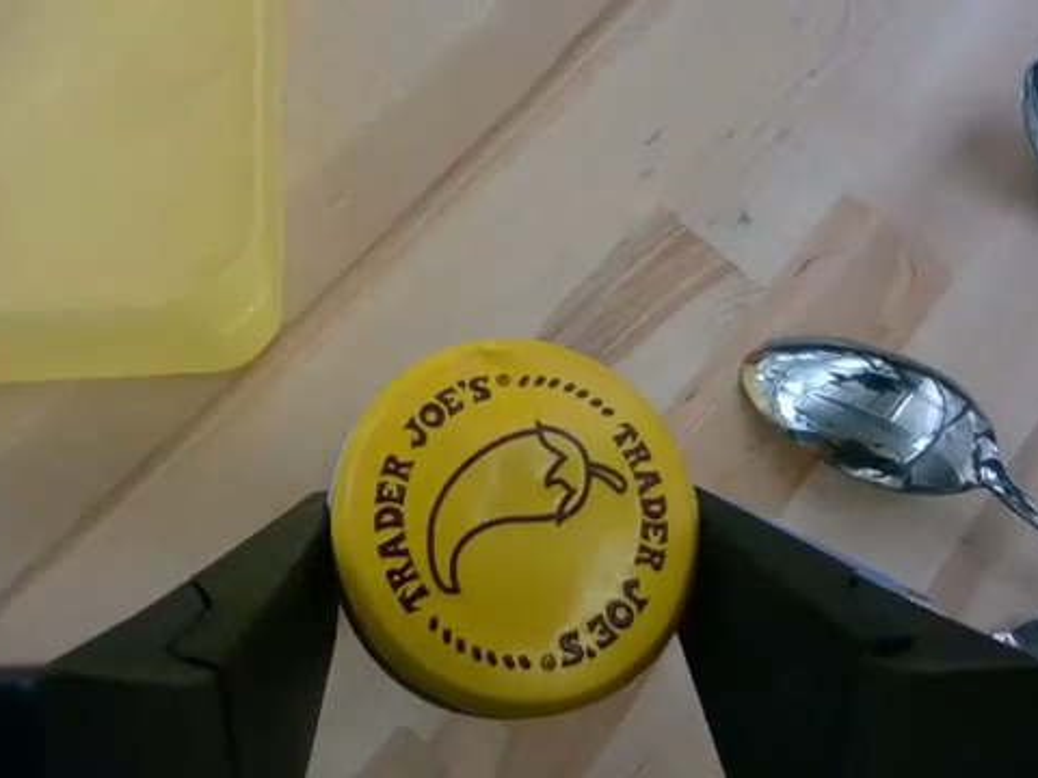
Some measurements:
gripper opening for the small yellow-lidded jar at <515, 495> = 5 cm
camera-to-small yellow-lidded jar at <515, 495> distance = 9 cm
depth to the shallow yellow plastic tray at <9, 184> = 22 cm
